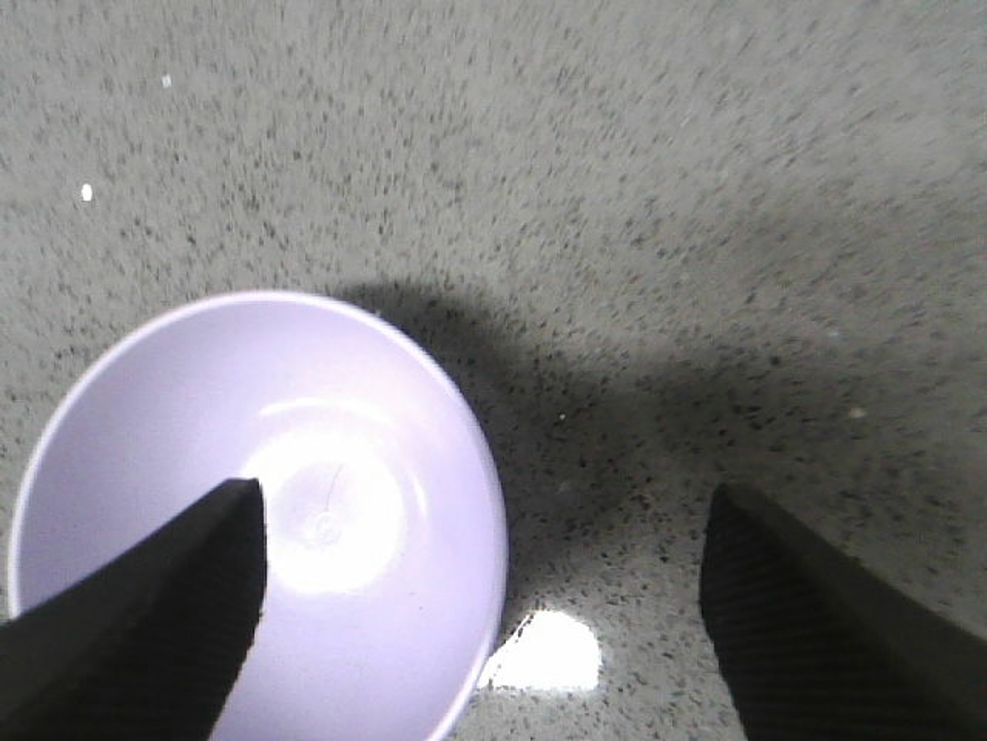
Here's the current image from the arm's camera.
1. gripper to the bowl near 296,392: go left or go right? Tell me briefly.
Confirmed: left.
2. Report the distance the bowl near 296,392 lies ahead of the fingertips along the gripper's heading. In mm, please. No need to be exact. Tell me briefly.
114 millimetres ahead.
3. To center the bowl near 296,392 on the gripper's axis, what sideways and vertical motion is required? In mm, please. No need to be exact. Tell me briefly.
It's 59 millimetres left and 26 millimetres down.
